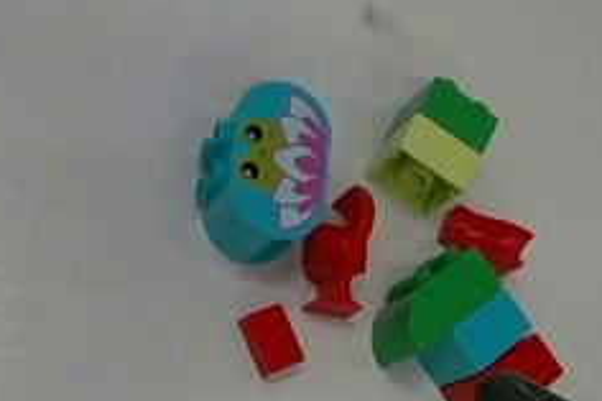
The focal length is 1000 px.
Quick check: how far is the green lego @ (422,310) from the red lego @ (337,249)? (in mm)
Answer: Close to 38mm.
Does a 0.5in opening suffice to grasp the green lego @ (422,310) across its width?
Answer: No
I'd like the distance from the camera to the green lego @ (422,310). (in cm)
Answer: Close to 36.2cm.
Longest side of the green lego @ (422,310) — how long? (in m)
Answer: Roughly 0.053m at its longest.
